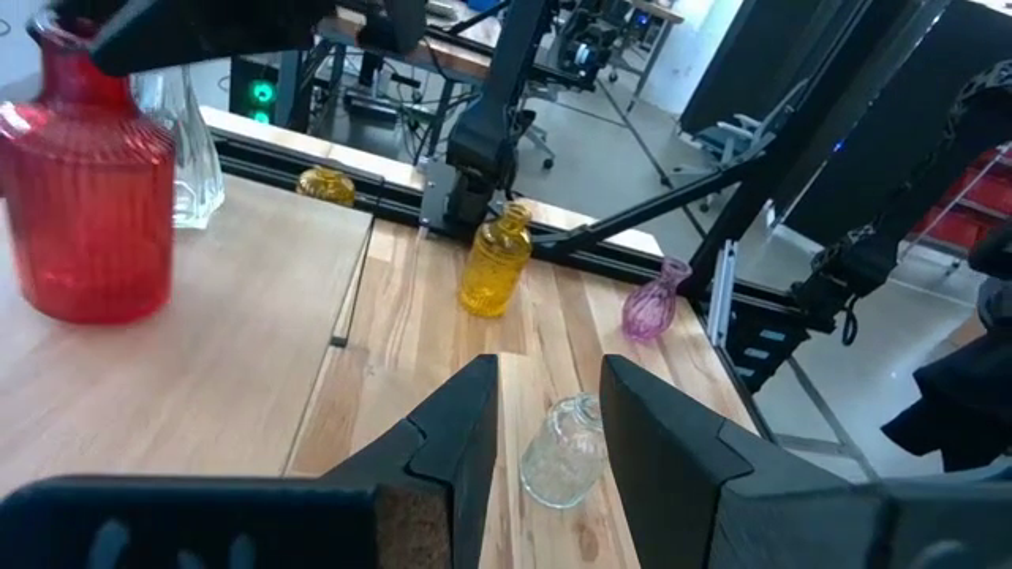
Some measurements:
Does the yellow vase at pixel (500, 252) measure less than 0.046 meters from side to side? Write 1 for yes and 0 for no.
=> 0
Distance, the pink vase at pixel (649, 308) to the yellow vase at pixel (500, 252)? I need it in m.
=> Around 0.215 meters, point to point.
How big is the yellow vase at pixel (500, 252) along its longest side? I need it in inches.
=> 5.2 inches, roughly.
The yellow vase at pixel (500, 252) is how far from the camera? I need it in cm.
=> That's 55.4 centimeters.
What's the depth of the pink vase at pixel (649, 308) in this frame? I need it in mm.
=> That's 643 millimeters.
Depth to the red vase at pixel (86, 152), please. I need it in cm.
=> I'd estimate 19.8 centimeters.
